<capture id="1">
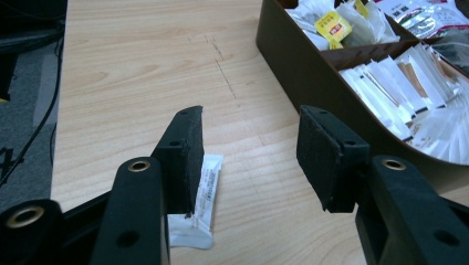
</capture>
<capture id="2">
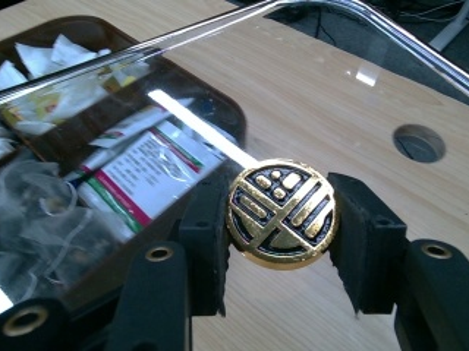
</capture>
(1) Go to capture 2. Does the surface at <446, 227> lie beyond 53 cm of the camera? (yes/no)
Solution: No
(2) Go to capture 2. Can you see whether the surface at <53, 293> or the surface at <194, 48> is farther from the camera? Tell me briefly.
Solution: The surface at <194, 48> is more distant.
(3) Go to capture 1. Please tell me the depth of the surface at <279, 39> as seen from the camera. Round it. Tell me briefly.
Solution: Roughly 23 cm from the viewpoint.
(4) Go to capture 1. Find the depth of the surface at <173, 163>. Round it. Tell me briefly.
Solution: 8 cm from the camera.
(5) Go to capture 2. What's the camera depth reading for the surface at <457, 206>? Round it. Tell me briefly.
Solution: Close to 26 cm.
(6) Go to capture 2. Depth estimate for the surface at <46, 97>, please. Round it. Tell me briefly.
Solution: That's 27 cm.
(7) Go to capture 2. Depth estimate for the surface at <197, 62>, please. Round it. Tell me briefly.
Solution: The surface at <197, 62> sits about 38 cm away.
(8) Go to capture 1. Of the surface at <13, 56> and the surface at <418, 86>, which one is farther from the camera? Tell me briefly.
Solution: That would be the surface at <13, 56>.
